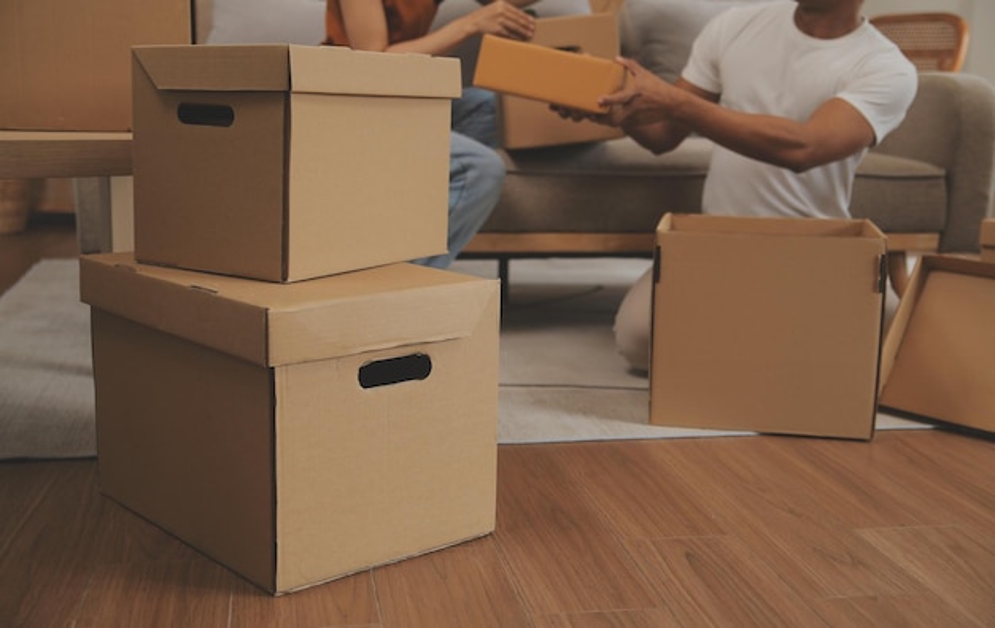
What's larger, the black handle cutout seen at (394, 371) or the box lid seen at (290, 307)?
the box lid
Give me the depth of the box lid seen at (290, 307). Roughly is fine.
6ft
